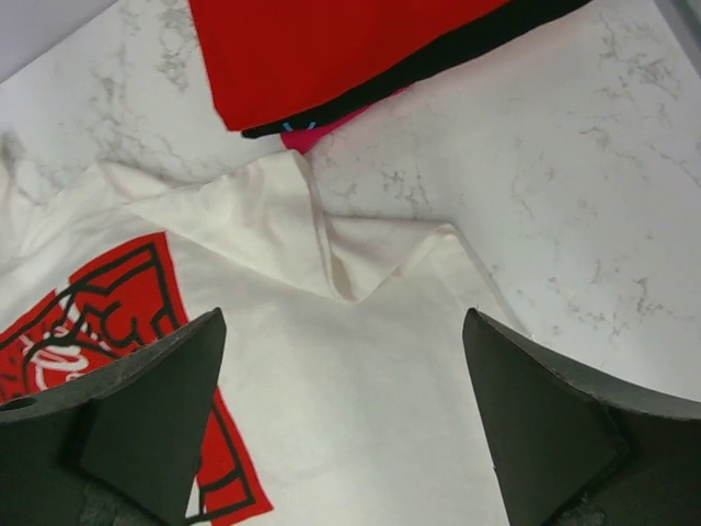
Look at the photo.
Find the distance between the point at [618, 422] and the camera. 6.5cm
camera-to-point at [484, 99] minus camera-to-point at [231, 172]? -6.0cm
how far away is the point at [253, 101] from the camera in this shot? 27.9cm
